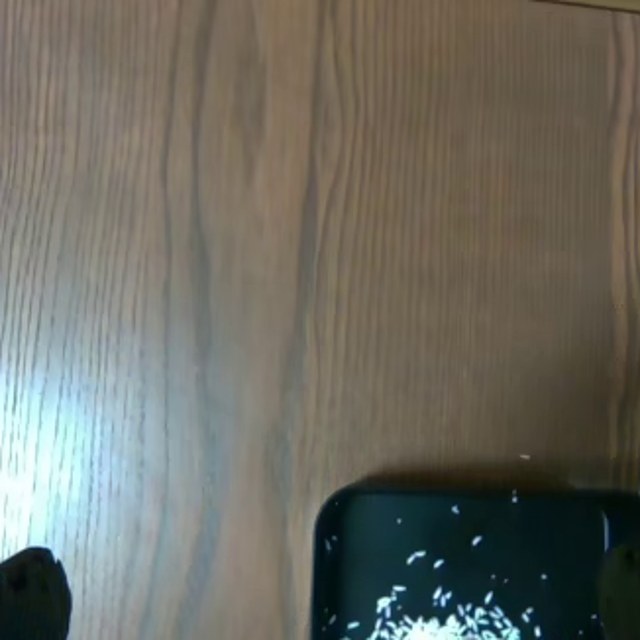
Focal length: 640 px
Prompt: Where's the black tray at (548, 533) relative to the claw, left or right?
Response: right

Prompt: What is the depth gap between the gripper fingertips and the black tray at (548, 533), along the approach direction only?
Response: 0.22 meters

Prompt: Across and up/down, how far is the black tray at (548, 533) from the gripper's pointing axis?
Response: 0.13 meters right / 0.18 meters down

